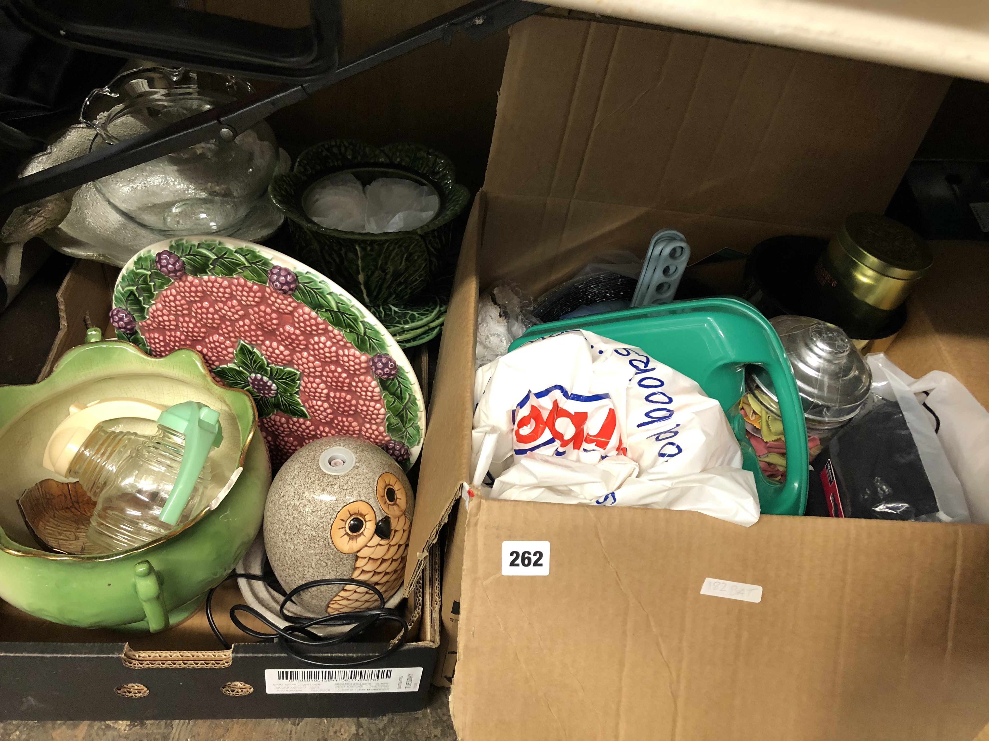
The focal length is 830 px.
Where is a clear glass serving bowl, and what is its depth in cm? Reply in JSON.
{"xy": [183, 172], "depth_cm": 79.4}
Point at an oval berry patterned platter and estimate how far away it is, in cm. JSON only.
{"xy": [276, 341], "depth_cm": 79.1}
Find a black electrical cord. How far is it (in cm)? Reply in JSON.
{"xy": [309, 623], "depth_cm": 72.3}
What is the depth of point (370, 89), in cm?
97.9
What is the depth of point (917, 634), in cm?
62.5
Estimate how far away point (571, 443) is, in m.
0.680
